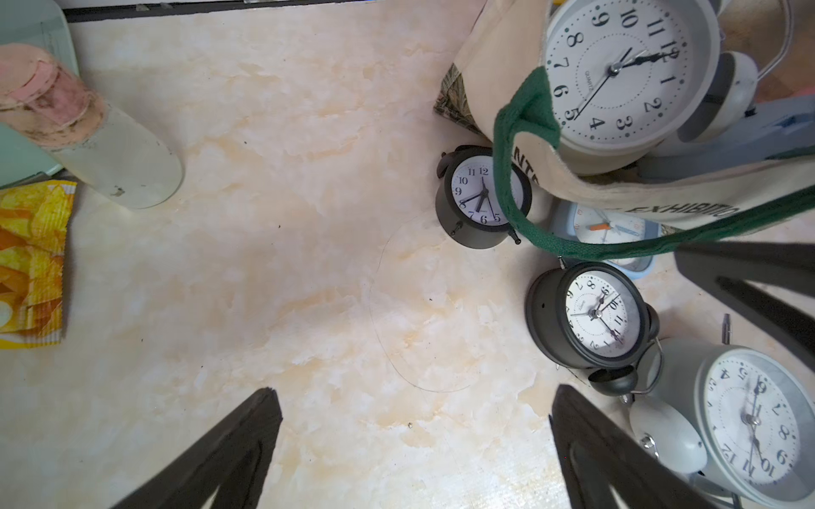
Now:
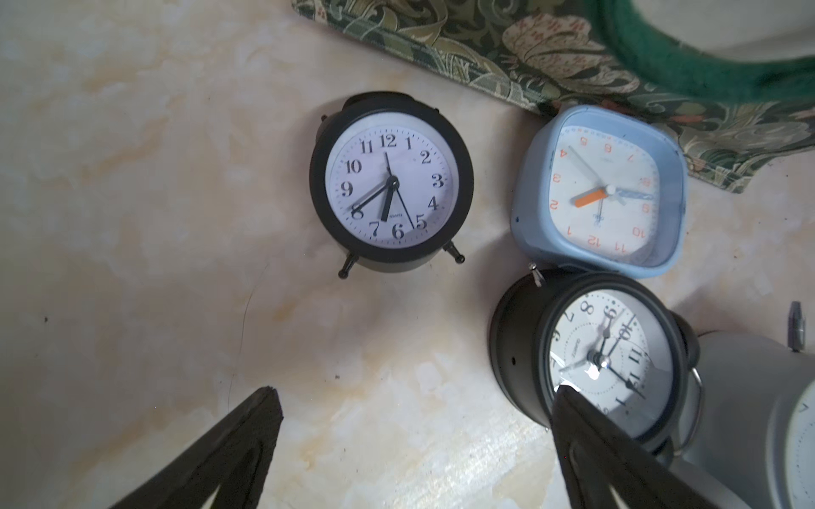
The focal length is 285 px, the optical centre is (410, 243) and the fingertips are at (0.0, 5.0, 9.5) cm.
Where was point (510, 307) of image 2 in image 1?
[541, 281]
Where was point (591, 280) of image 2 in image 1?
[594, 264]
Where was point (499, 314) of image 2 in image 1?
[534, 287]
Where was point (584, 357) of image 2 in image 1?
[586, 311]
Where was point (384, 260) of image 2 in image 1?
[477, 230]
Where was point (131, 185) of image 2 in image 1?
[333, 167]
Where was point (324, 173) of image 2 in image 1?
[451, 179]
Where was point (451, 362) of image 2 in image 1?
[500, 310]
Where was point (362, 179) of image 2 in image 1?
[467, 188]
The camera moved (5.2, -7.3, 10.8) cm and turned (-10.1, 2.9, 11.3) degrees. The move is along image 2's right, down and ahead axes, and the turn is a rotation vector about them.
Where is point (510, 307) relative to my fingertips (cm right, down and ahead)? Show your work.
Match in image 1: (541, 281)
Lens distortion: small
Corrected for the turn = (541, 281) rotated by (10.1, -2.9, -11.3) degrees = (524, 206)
Shift in y = 206 - 307 = -101 px
Pixels from centre = 206 - 243 = -37 px
Depth = (focal length × move down - pixels from centre × move ahead) / shift = (285 × (-7.3) - (-37) × 10.8) / (-101) = (-2080.5 - (-399.6)) / (-101) = -1680.9 / (-101) = 16.6 cm
Right of the camera ≈ 5.8 cm
Down from the camera ≈ 3.5 cm
Offset = (right, down, depth) - fingertips = (5.8, 3.5, 16.6) - (0.0, 5.0, 9.5) = (5.8, -1.5, 7.1) cm
Would the fingertips close on that exact spot? no
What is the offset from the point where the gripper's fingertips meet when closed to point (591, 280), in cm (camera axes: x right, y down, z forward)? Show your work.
Match in image 1: (594, 264)
Lens distortion: small
Corrected for the turn = (594, 264) rotated by (10.1, -2.9, -11.3) degrees = (572, 180)
Shift in y = 180 - 280 = -100 px
Pixels from centre = 180 - 243 = -63 px
Depth = (focal length × move down - pixels from centre × move ahead) / shift = (285 × (-7.3) - (-63) × 10.8) / (-100) = (-2080.5 - (-680.4)) / (-100) = -1400.1 / (-100) = 14.0 cm
Right of the camera = (x - centre x) × depth / focal length = (591 - 410) × 14.0 / 285 = 8.9 cm
Down from the camera = (y - centre y) × depth / focal length = (280 - 243) × 14.0 / 285 = 1.8 cm
Offset = (right, down, depth) - fingertips = (8.9, 1.8, 14.0) - (0.0, 5.0, 9.5) = (8.9, -3.2, 4.5) cm
Would the fingertips close on that exact spot? no
